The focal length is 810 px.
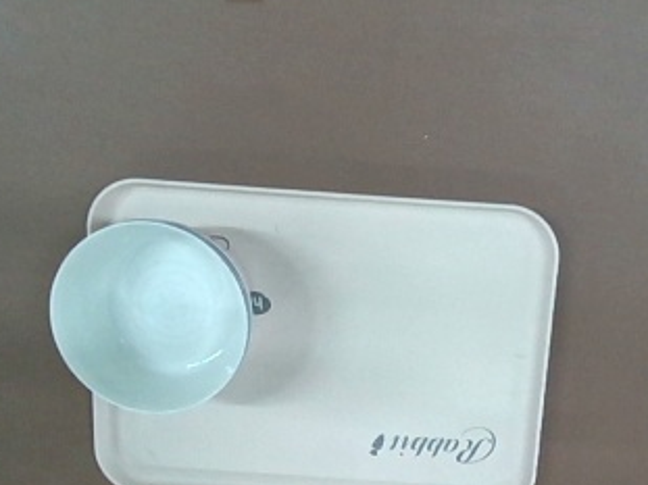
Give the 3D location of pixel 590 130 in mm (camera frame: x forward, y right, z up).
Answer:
(507, 171, 72)

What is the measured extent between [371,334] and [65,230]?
0.213 m

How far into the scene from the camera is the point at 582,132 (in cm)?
50.8

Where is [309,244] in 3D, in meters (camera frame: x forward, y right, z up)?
(0.541, -0.008, -0.002)

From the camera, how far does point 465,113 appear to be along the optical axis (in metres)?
0.517

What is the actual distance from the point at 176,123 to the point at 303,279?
0.128m

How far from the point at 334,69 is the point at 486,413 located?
0.248m

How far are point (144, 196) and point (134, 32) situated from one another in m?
0.102

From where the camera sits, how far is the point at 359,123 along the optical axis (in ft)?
1.729

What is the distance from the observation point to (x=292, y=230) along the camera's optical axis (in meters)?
0.541

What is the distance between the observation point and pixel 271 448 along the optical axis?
1.849 feet

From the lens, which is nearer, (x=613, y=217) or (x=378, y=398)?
(x=613, y=217)

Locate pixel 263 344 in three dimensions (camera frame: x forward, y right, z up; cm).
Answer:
(55.4, -4.0, -7.0)

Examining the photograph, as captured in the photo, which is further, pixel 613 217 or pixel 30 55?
pixel 30 55

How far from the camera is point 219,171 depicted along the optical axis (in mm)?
544

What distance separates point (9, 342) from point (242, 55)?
25.2cm

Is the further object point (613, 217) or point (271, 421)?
point (271, 421)

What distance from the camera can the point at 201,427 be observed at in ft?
1.866

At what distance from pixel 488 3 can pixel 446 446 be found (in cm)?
29.3

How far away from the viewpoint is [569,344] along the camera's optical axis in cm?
52.8

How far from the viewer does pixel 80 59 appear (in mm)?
546
